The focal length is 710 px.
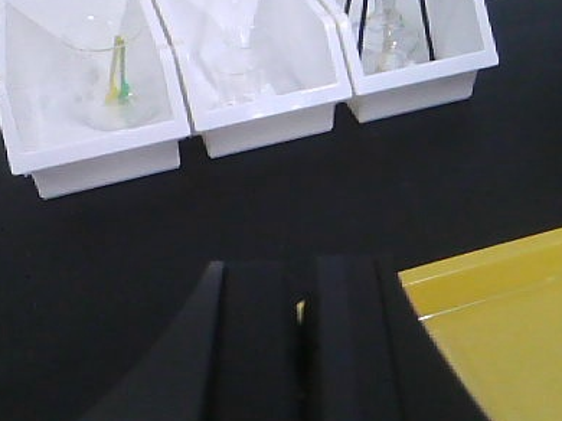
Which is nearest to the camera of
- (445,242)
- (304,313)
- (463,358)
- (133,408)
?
(133,408)

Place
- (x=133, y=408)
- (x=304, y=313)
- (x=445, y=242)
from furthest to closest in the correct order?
(x=445, y=242)
(x=304, y=313)
(x=133, y=408)

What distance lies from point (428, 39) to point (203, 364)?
74.5 cm

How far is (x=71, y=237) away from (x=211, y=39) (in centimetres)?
31.0

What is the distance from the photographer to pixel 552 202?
24.91 inches

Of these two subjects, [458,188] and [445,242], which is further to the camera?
[458,188]

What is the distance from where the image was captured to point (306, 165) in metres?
0.69

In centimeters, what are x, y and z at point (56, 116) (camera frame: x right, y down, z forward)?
(-23.9, -10.1, 76.0)

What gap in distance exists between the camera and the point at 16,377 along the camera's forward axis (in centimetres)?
53.8

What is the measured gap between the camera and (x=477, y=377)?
1.667 feet

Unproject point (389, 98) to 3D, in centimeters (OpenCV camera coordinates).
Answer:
(11.1, -11.3, 71.5)

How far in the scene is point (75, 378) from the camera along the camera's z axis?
534mm

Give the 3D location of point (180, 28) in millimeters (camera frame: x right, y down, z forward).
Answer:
(-114, -207, 796)

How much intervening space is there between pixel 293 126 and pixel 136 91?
0.17m

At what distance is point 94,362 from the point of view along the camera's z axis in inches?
21.34

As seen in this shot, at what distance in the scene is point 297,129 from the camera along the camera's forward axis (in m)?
0.71

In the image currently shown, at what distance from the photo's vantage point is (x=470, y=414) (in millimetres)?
82

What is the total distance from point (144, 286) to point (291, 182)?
0.17m

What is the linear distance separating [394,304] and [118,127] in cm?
67.3

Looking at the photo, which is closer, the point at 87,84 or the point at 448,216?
the point at 448,216

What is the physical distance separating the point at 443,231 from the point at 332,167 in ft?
0.42

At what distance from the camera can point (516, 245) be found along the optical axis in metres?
0.55

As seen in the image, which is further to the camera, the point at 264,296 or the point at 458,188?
the point at 458,188
